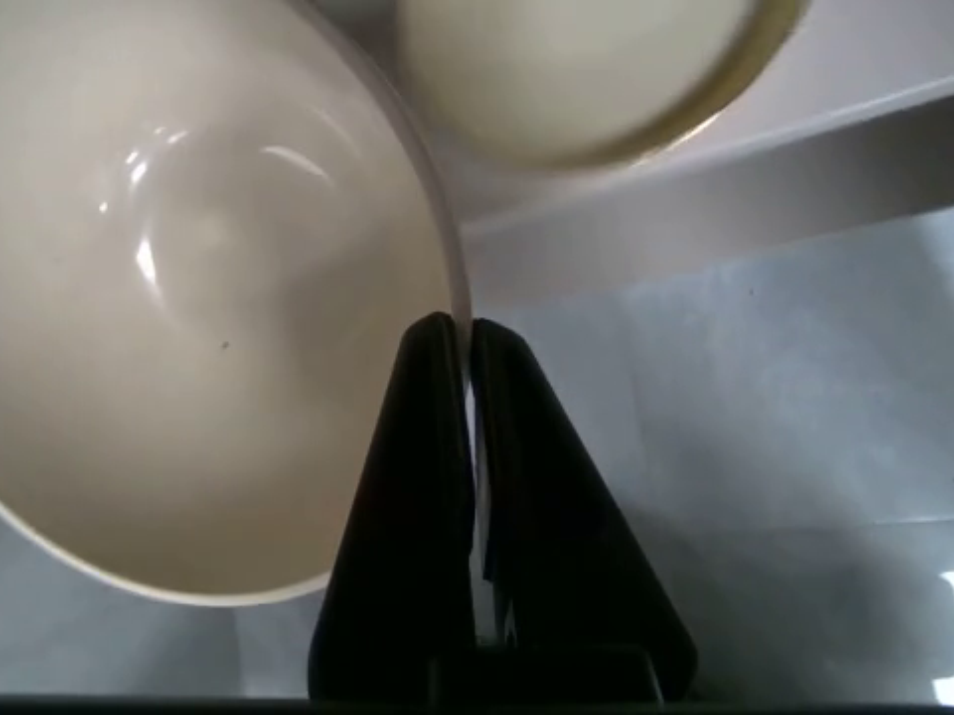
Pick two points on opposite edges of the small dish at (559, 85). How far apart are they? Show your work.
True size: about 14.4 cm
Edge pixels: (412, 85), (750, 85)
Size in the image = 750 - 412 = 338 px
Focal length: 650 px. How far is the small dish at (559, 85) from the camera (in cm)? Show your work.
Depth = focal length * true size / size in the image = 650 * 14.4 / 338 = 27.7 cm
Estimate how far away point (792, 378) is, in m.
0.595
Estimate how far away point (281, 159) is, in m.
0.179
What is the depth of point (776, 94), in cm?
24.0
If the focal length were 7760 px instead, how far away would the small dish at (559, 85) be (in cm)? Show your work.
Depth = focal length * true size / size in the image = 7760 * 14.4 / 338 = 330.6 cm
